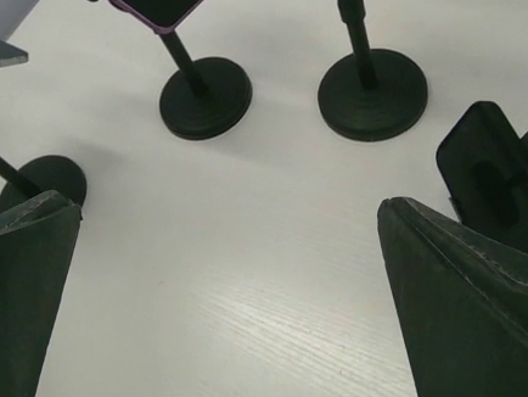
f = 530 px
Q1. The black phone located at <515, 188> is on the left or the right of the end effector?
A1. right

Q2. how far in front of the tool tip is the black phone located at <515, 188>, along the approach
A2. 118 mm

